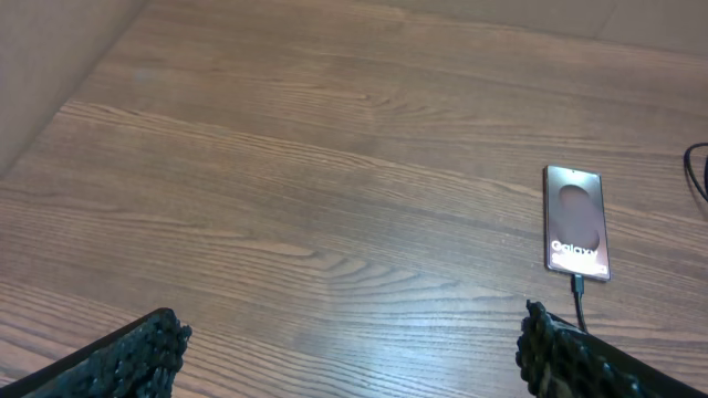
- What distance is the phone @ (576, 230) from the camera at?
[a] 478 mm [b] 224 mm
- a
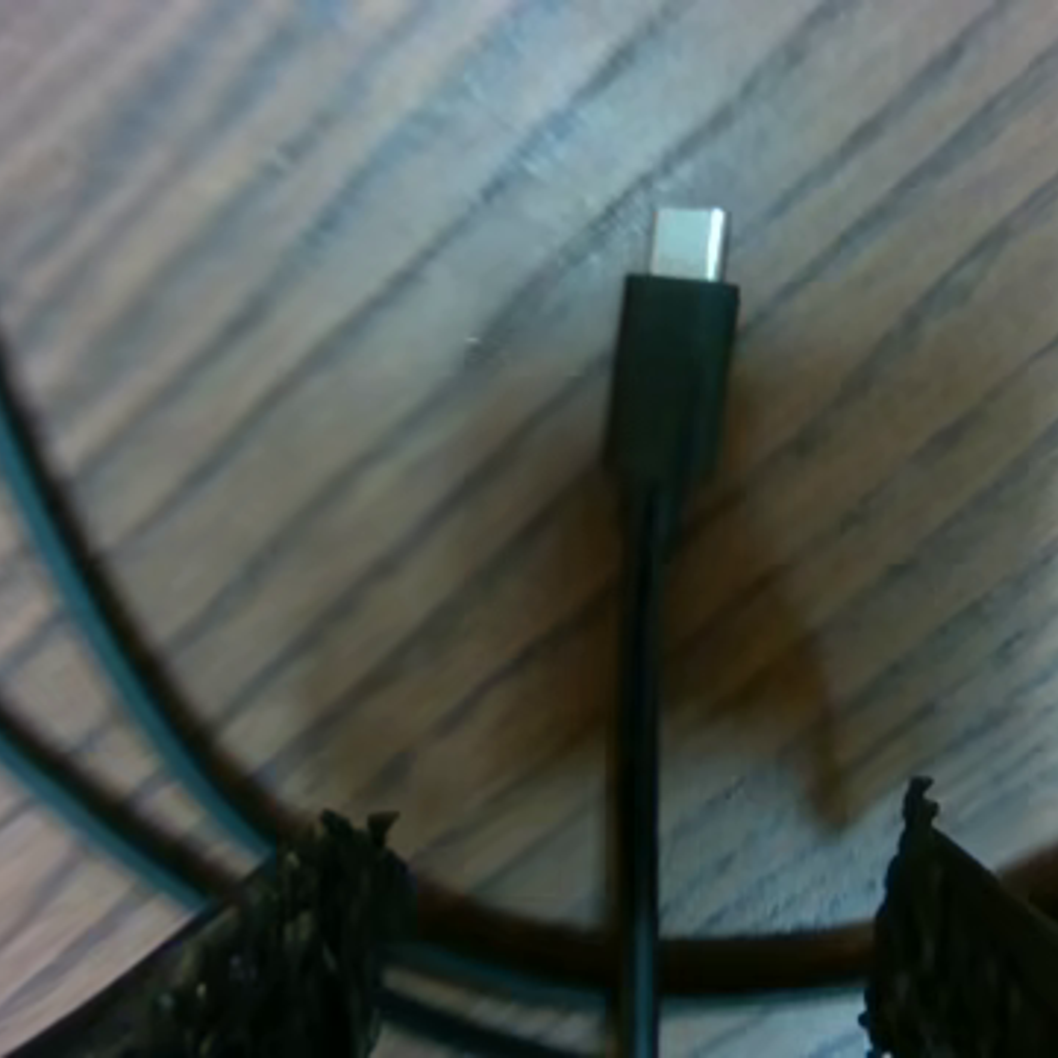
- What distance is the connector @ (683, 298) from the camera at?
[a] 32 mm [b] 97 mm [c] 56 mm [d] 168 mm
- b
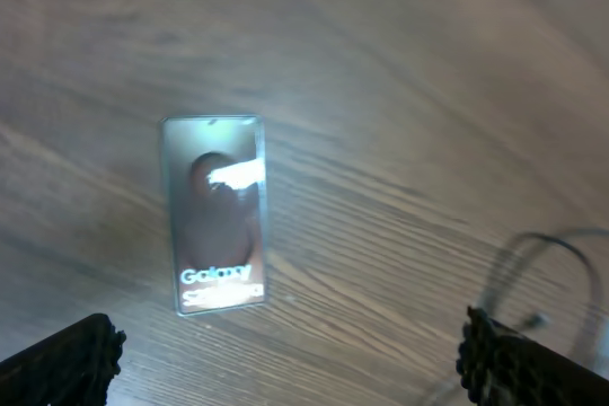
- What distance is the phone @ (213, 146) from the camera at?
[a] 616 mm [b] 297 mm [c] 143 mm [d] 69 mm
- b
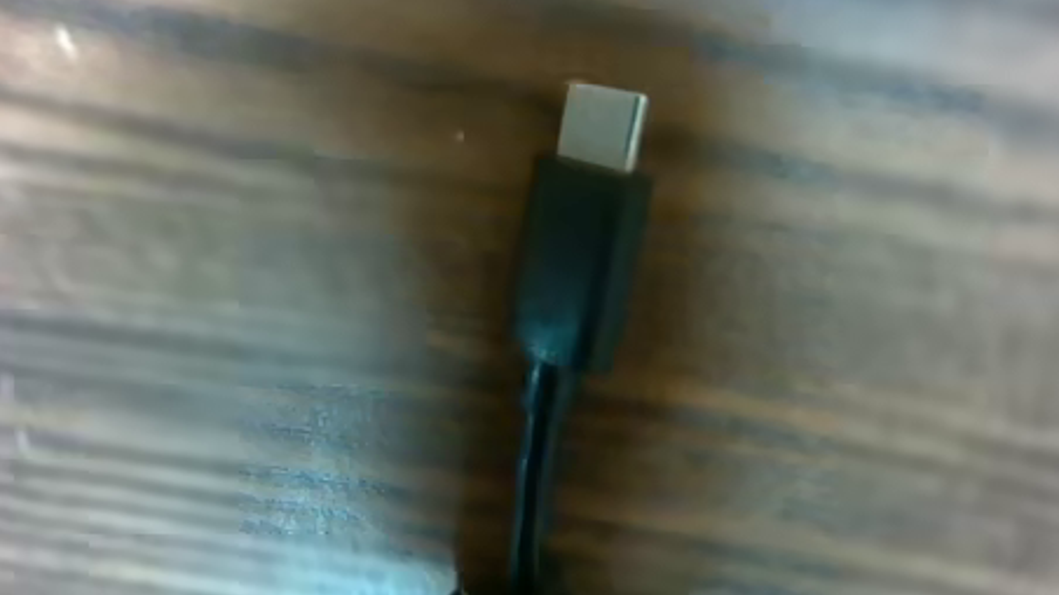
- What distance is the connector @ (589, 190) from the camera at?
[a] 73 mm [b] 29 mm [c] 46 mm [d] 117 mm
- a
